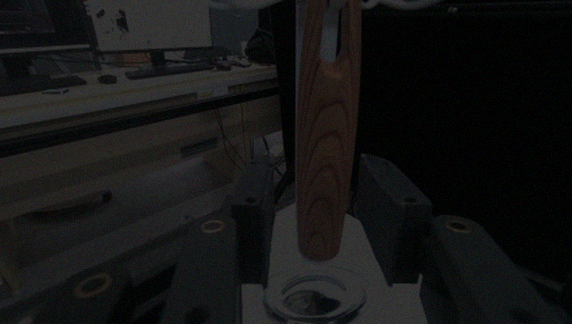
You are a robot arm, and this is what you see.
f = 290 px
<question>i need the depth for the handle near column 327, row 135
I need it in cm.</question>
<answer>9.5</answer>
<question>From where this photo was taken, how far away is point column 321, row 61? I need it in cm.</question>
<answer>9.3</answer>
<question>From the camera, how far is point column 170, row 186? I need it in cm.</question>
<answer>194.5</answer>
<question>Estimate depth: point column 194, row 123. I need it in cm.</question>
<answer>152.5</answer>
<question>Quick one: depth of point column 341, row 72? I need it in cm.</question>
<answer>9.4</answer>
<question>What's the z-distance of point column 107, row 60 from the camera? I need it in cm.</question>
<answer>172.4</answer>
